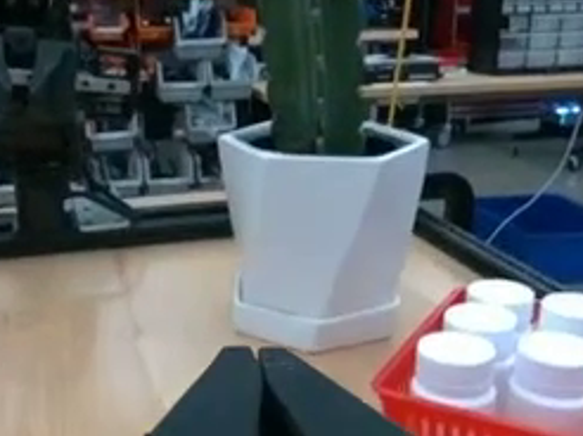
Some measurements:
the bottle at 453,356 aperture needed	0.03 meters.
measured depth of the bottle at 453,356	0.36 meters.
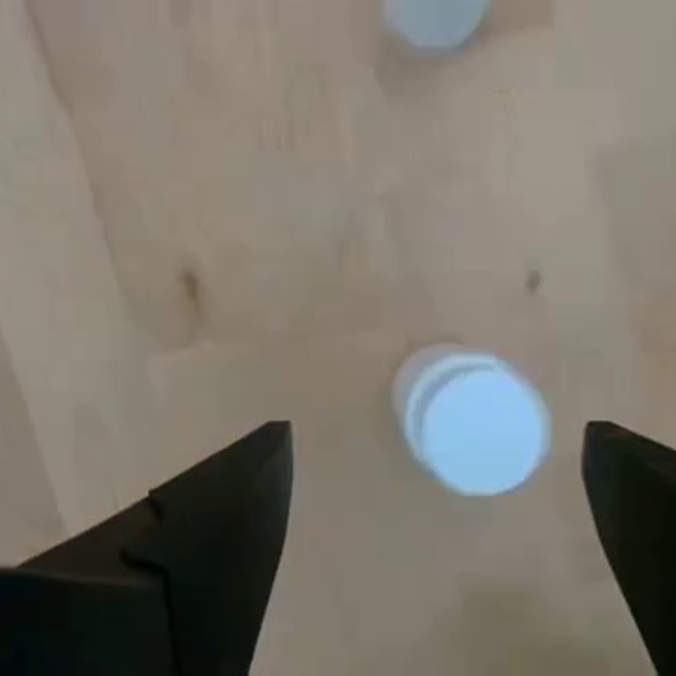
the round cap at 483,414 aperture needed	0.03 meters.
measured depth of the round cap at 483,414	0.16 meters.
